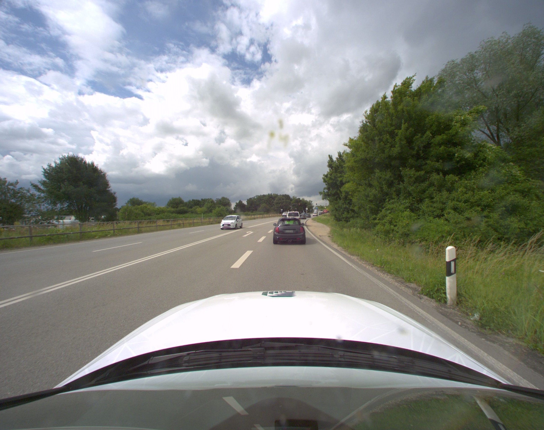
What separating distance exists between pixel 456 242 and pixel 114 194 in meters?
51.8

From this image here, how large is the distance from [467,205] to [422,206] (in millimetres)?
1835

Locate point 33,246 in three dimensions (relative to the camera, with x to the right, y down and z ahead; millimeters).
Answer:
(-12669, 1696, 10634)

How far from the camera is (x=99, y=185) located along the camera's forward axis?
37346mm

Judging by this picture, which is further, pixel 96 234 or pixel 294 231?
pixel 96 234

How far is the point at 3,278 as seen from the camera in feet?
17.3

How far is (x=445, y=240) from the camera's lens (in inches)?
281

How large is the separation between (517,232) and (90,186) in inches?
2067

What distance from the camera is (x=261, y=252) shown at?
846 centimetres

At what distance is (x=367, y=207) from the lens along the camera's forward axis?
38.7 feet

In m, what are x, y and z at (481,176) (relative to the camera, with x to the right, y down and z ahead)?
(8.76, -1.56, 8.68)

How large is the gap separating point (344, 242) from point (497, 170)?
7423mm

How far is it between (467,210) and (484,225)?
76 cm

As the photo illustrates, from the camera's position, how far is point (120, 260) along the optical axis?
735 centimetres

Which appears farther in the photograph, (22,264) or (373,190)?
(373,190)

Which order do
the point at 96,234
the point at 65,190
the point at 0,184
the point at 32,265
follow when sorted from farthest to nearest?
the point at 65,190 → the point at 0,184 → the point at 96,234 → the point at 32,265

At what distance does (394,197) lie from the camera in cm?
1079

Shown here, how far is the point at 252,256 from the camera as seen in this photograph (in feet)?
24.9

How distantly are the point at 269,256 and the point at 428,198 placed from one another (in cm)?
820

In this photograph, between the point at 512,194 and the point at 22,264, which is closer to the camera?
the point at 22,264

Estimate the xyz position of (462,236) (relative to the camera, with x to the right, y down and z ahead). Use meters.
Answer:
(6.87, 0.83, 7.49)

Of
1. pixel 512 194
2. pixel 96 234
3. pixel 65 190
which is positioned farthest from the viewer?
pixel 65 190

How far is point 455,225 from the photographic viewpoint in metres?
7.54
